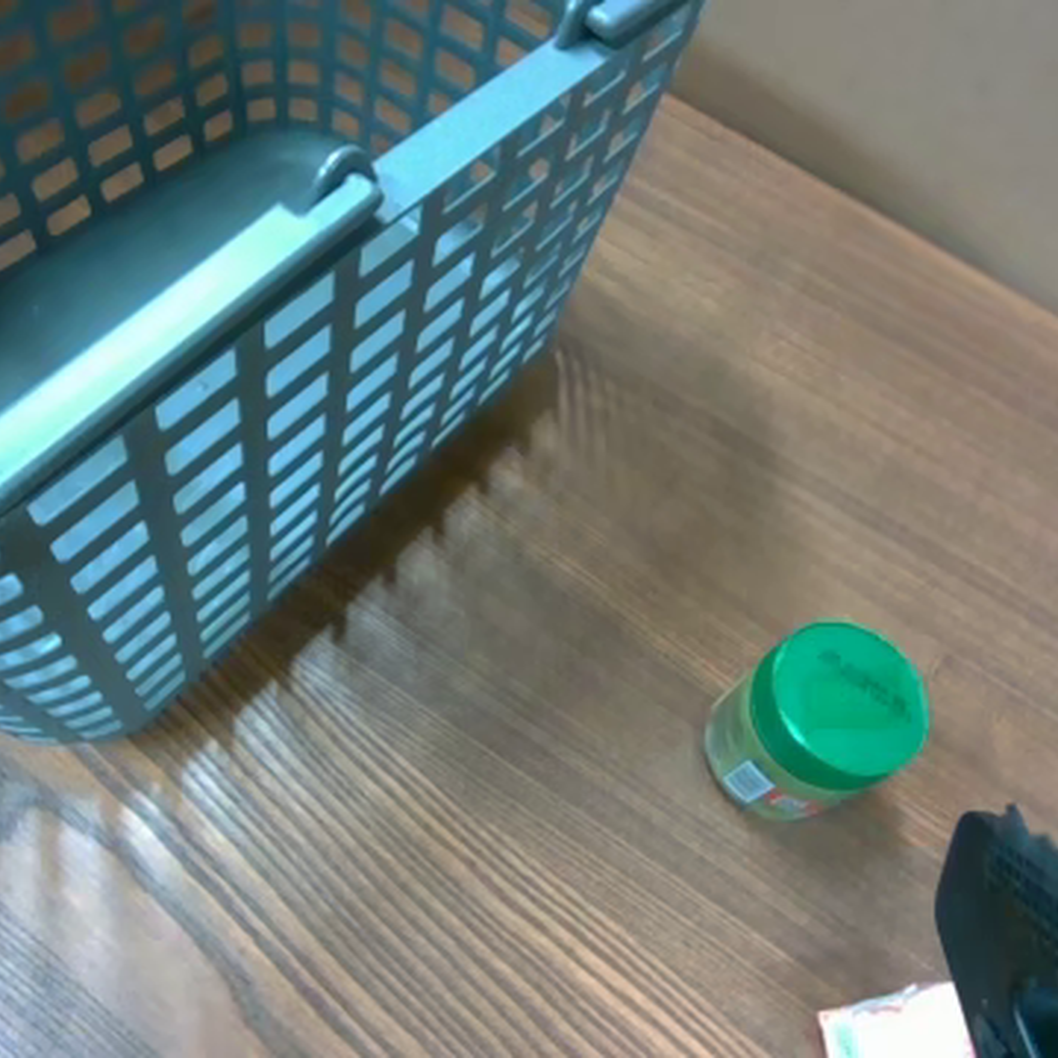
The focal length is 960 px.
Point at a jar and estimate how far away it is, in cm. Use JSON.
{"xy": [821, 724], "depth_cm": 37.3}
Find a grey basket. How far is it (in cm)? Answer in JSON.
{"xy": [36, 289], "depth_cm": 50.9}
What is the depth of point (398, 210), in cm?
22.2
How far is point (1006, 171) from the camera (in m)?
0.596
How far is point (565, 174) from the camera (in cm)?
34.2
